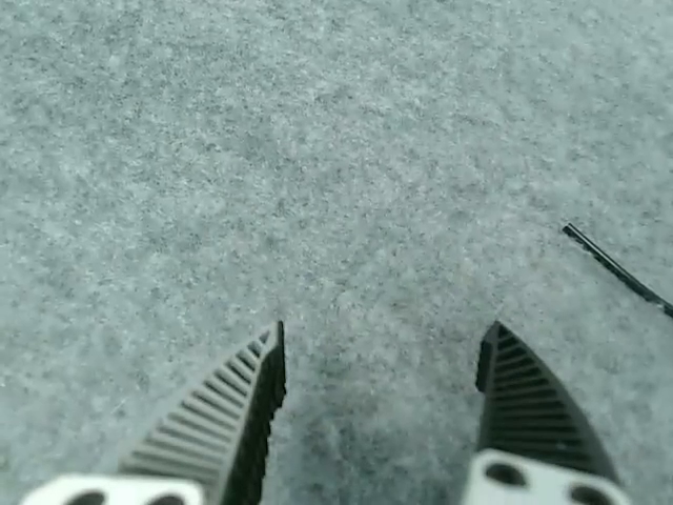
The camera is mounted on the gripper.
the spot at pixel (494, 402)-to-spot at pixel (440, 280) depth gap (cm) ... 10
estimated depth of the spot at pixel (561, 318) (cm) ... 19
the spot at pixel (620, 204) / the spot at pixel (653, 326) distance (cm) ... 6
the spot at pixel (620, 204) vs the spot at pixel (559, 402) farther ... spot at pixel (620, 204)
lens-to-spot at pixel (548, 22) distance (cm) ... 27
range to the spot at pixel (653, 326) (cm) ... 19
